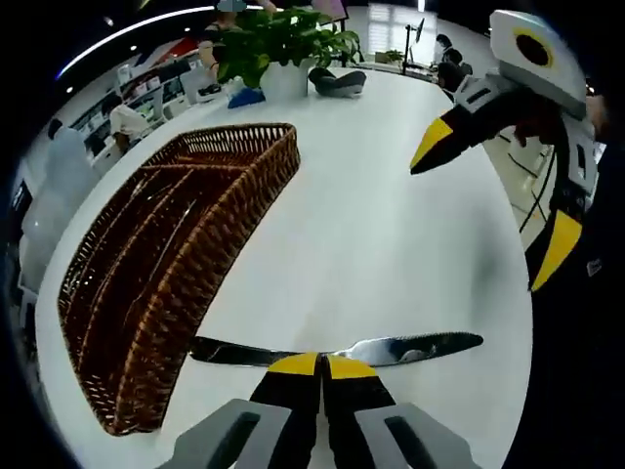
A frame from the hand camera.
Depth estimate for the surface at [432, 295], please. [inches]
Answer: around 6in
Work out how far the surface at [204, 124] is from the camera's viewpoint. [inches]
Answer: around 16in
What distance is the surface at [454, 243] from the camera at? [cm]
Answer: around 17cm
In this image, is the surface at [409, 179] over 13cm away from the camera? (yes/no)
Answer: yes
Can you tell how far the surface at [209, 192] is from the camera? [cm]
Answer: around 19cm
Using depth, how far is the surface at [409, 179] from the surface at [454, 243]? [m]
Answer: around 0.10m
